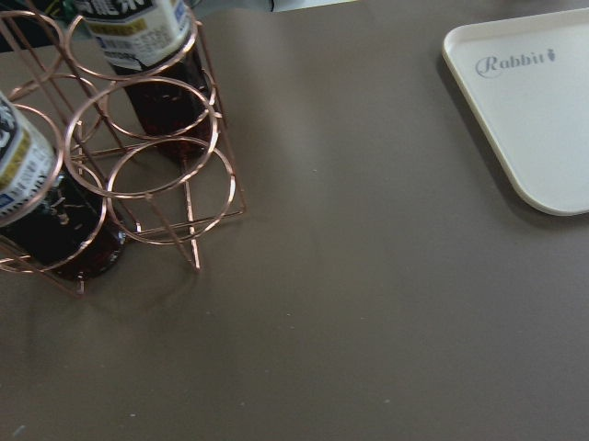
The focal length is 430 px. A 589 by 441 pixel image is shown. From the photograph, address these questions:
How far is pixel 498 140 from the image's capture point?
1.244ft

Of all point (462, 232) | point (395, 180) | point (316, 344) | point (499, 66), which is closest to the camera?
point (316, 344)

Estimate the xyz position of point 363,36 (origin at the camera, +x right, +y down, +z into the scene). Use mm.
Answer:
(71, -195, 445)

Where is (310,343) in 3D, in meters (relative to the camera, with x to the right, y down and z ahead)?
(0.011, 0.085, 0.301)

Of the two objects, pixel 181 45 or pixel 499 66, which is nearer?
pixel 181 45

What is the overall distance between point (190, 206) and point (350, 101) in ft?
0.586

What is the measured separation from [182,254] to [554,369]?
27.7 centimetres

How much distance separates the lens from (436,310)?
0.310 meters

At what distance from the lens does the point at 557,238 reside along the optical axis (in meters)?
0.335

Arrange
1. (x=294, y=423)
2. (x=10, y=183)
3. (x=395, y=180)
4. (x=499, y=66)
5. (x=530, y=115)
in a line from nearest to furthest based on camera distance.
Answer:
(x=10, y=183) → (x=294, y=423) → (x=395, y=180) → (x=530, y=115) → (x=499, y=66)

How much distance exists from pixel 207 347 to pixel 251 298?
0.152 ft

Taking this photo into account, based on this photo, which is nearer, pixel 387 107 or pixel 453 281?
pixel 453 281

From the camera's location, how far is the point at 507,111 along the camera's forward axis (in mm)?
394

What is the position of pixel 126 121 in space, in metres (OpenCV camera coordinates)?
(-0.155, -0.093, 0.394)

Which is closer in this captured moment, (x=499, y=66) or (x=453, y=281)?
(x=453, y=281)

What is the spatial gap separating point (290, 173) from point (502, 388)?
225 mm

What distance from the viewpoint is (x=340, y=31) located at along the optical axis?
0.448 metres

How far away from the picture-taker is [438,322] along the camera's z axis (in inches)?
12.06

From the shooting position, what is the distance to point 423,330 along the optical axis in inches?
11.96

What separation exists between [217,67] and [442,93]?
220mm

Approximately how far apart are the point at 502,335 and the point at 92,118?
1.279 feet

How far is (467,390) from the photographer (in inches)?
11.21

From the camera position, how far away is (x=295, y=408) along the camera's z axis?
282 mm
